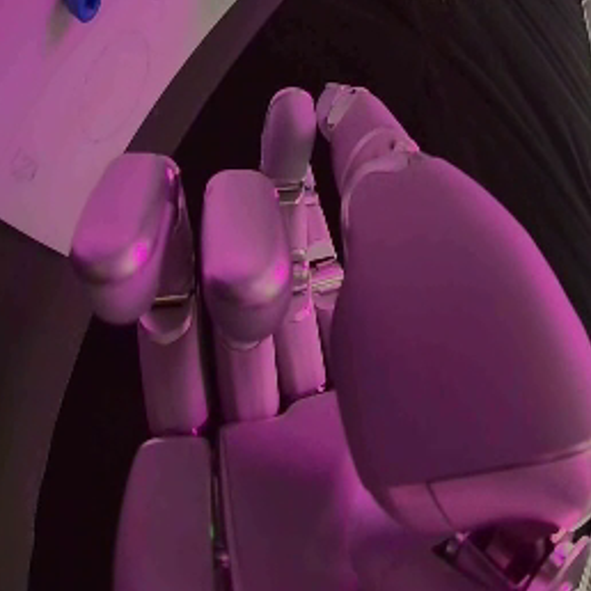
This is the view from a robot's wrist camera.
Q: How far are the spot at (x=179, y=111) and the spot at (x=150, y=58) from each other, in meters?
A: about 0.121 meters
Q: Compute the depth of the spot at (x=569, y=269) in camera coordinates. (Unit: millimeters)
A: about 920 millimeters
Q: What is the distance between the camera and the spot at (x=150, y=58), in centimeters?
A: about 18.5 centimeters
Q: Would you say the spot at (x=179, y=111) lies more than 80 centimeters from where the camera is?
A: no
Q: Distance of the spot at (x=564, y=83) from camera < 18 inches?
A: no
